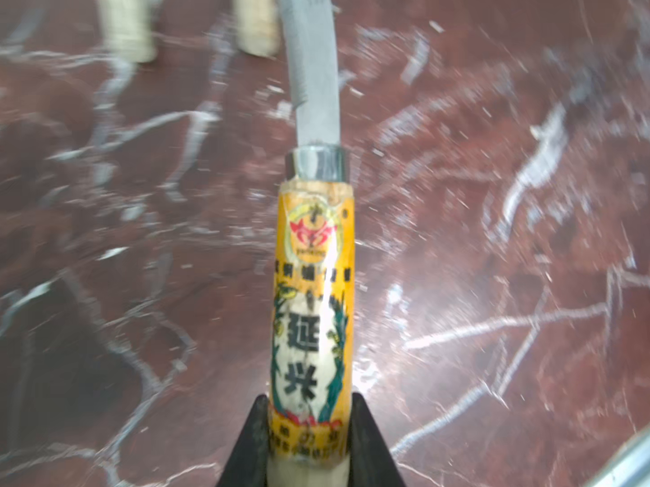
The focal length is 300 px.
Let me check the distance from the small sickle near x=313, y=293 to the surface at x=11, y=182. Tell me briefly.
Best guess: 236 mm.
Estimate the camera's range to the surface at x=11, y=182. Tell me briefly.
Estimated at 182 mm.
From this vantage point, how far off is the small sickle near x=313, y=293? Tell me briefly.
It's about 66 mm away.
